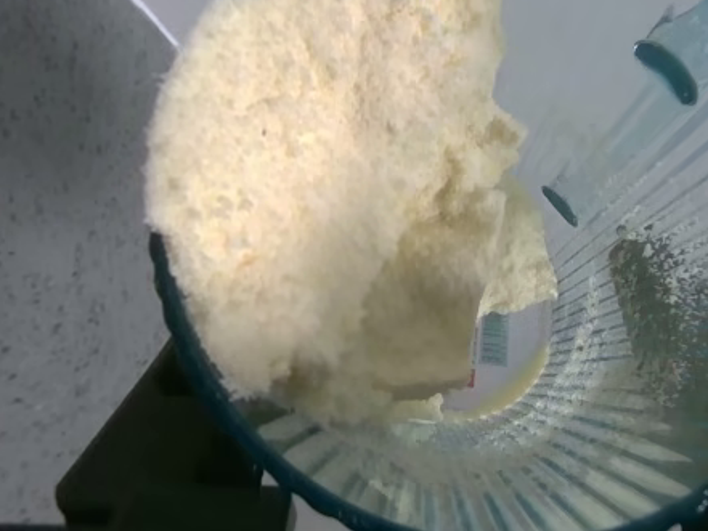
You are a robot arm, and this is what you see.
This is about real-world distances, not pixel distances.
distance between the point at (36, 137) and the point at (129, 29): 92 mm
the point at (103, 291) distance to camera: 268 mm
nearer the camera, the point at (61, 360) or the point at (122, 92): The point at (61, 360)
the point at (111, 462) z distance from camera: 73 mm
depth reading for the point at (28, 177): 229 mm
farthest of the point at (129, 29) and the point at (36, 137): The point at (129, 29)
